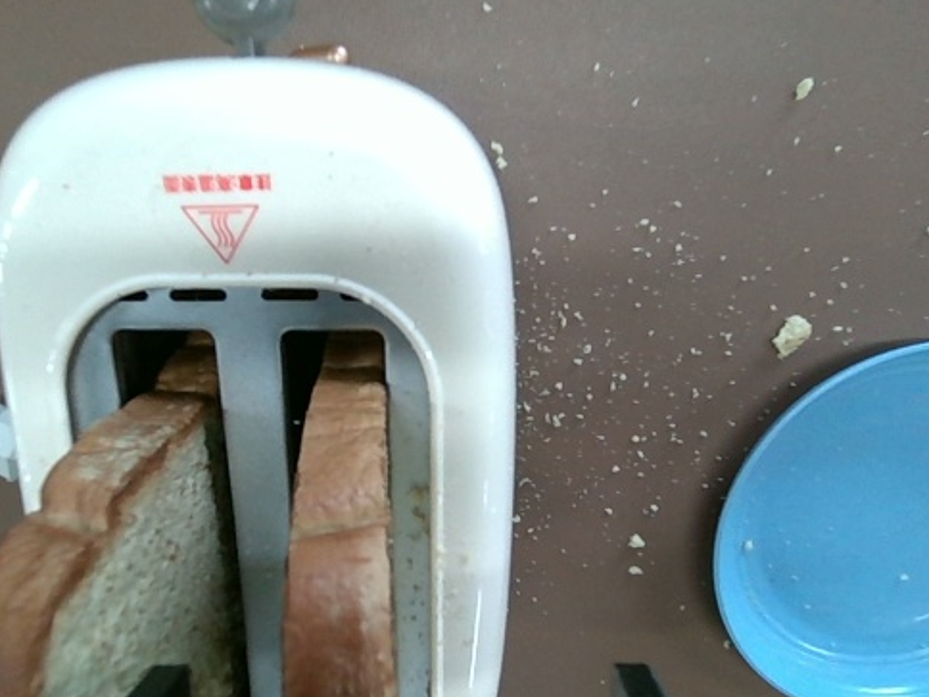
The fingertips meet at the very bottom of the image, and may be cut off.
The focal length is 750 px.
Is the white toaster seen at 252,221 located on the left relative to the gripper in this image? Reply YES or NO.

YES

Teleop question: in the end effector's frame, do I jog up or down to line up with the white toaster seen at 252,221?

up

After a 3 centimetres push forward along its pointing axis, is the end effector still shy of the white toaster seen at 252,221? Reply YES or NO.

NO

